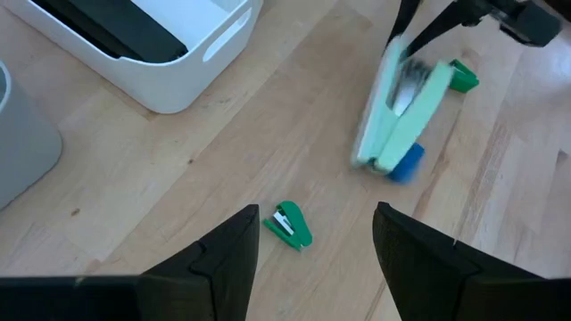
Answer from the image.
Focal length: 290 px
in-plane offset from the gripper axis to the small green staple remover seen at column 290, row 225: 0.008 meters left, then 0.065 meters down
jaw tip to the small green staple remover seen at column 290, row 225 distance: 0.116 meters
